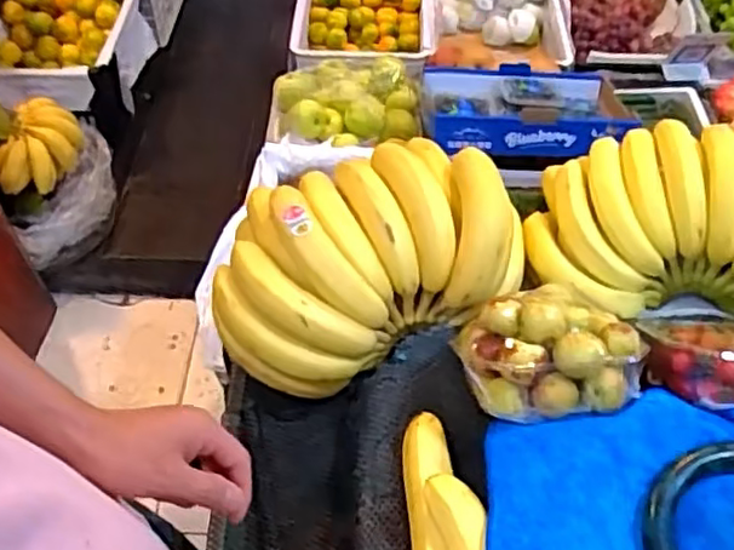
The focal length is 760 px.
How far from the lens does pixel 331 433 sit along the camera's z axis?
0.73m

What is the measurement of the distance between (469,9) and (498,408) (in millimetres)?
1929

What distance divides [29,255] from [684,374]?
1636mm

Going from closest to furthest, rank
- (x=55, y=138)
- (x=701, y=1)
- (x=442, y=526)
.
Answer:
(x=442, y=526), (x=55, y=138), (x=701, y=1)

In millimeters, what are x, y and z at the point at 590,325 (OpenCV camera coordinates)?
(175, 39, 592)

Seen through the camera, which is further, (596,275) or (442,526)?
(596,275)

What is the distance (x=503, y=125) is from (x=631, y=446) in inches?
39.36

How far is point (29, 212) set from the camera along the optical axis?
1922 millimetres

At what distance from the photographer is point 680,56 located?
197.7cm

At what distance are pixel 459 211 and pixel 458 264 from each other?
5.6 cm

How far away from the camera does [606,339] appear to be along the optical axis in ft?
1.93

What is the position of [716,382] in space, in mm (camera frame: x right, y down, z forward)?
(269, 83, 585)

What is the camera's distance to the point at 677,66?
200.1cm

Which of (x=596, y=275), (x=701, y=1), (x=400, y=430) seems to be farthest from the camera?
(x=701, y=1)

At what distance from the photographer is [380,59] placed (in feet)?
6.38

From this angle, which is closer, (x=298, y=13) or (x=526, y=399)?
(x=526, y=399)

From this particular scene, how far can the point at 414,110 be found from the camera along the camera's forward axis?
1807 millimetres

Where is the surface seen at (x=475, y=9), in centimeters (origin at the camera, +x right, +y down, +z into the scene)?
(32.5, -79.8, 227.7)

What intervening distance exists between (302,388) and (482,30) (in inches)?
70.69

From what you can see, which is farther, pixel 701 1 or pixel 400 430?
pixel 701 1

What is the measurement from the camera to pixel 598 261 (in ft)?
2.67

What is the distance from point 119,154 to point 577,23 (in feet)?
4.41

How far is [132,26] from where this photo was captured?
2.40 metres
